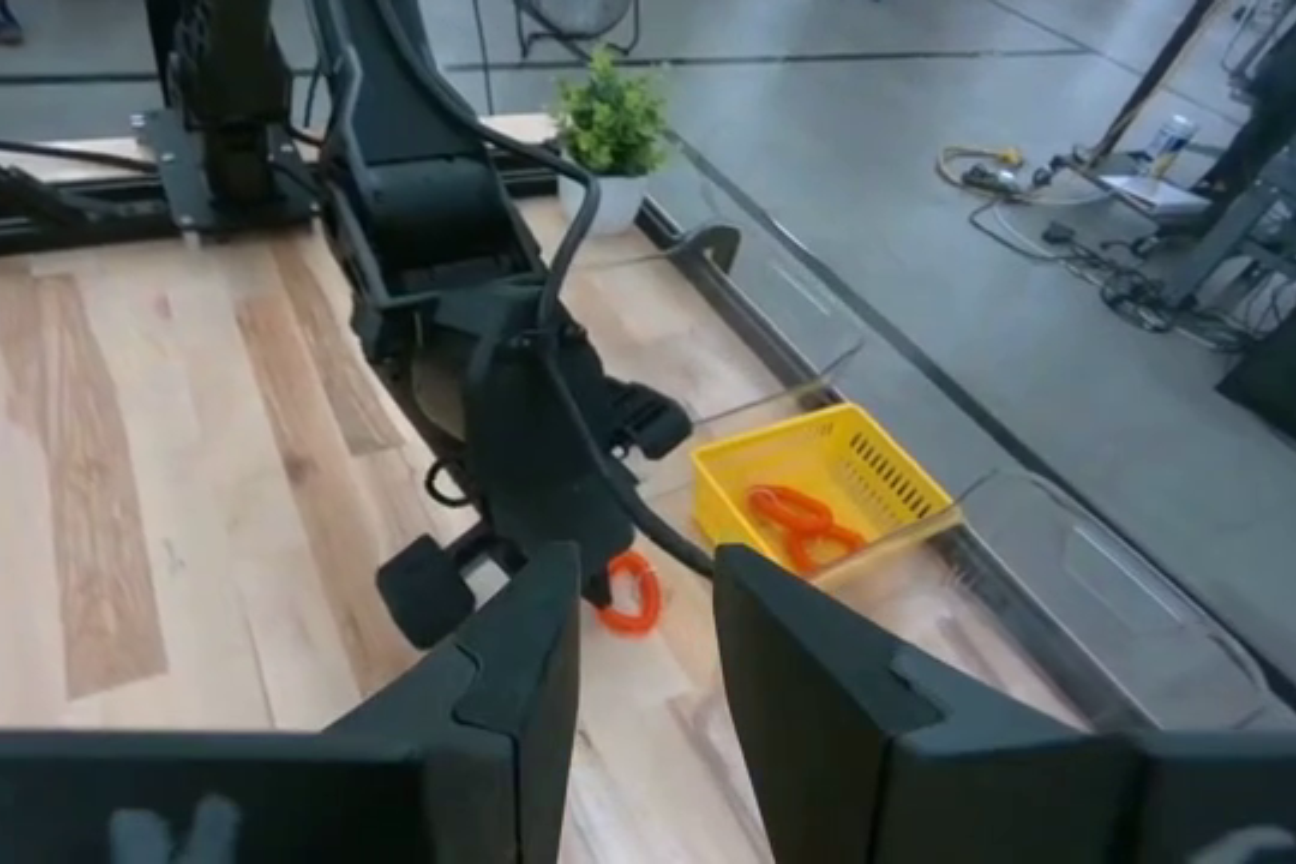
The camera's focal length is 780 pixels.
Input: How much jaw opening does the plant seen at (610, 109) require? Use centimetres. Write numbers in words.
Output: ten centimetres
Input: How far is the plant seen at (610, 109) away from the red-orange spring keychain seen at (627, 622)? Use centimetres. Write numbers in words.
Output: forty-five centimetres
